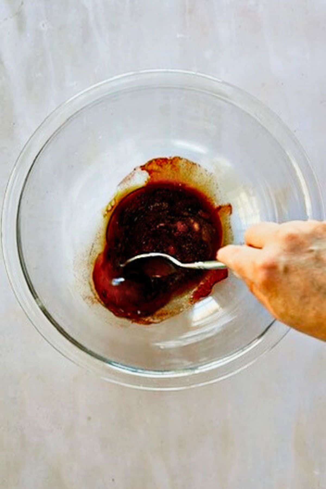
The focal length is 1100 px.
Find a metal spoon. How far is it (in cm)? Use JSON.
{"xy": [177, 262], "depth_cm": 84.3}
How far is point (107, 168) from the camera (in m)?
0.87
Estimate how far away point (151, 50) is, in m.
0.91
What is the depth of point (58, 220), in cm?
85.3
